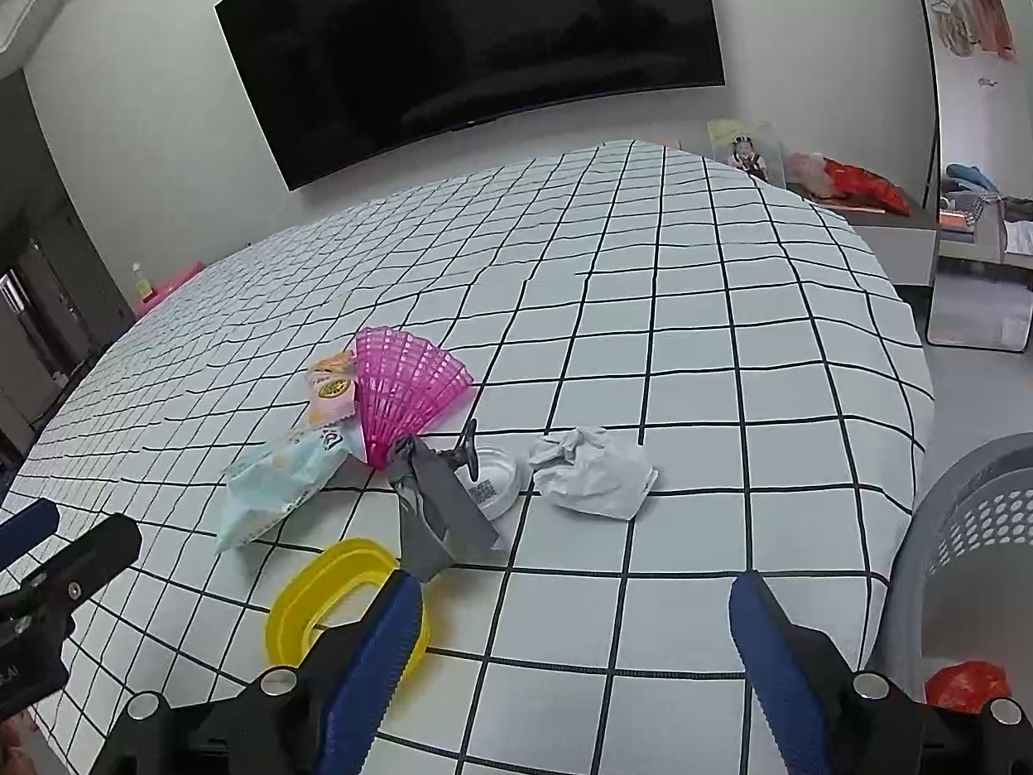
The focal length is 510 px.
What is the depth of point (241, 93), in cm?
109.7
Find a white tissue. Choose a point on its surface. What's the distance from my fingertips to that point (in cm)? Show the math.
Where the fingertips would meet: at (580, 600), depth ≈ 12.9 cm
White tissue: at (598, 473), depth ≈ 19.8 cm
Ahead = object depth - fingertip depth = 19.8 - 12.9 = 6.9 cm
Right of the fingertips ≈ 0.7 cm
Down from the fingertips ≈ -3.2 cm
Distance = √(ahead² + right² + down²) = √(6.9² + 0.7² + (-3.2)²) = 7.6 cm
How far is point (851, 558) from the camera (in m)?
0.169
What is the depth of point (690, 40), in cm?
94.9
